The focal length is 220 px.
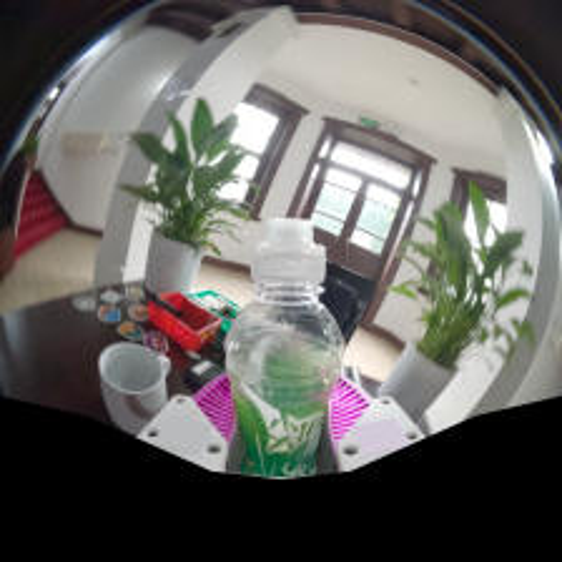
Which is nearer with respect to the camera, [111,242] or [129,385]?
[129,385]

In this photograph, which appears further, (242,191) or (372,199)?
(242,191)

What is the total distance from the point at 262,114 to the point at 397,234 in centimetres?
291.0

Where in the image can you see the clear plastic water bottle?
[284,352]

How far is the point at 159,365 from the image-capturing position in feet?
0.709

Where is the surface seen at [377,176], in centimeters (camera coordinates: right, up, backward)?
(151.5, 163.8, -297.6)

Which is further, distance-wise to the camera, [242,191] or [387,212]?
[242,191]

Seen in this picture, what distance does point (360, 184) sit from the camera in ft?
10.179

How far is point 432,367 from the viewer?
341 mm

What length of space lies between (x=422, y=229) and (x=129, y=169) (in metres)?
3.473

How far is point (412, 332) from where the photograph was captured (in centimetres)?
297.4

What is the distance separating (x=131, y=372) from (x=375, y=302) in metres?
3.364

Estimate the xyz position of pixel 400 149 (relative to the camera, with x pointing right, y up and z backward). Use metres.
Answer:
(1.778, 1.971, -2.499)

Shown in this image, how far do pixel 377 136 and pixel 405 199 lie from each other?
1078mm

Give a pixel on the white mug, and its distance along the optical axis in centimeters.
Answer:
(134, 382), 22.2 centimeters

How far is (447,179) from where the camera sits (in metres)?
2.334

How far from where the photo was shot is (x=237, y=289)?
286.7cm

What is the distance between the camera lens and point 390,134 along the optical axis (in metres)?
2.511

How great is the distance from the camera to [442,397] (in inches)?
34.86
